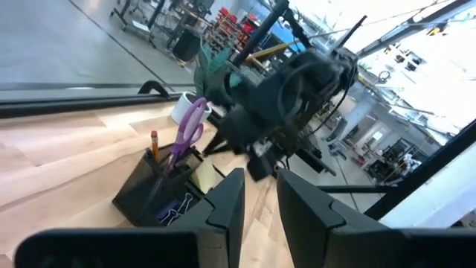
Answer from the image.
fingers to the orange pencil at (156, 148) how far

It measures 25.3 cm.

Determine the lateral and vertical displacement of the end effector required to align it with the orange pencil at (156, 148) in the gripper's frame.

Move 12.6 cm to the left and 7.3 cm down.

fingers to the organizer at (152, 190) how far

It measures 27.9 cm.

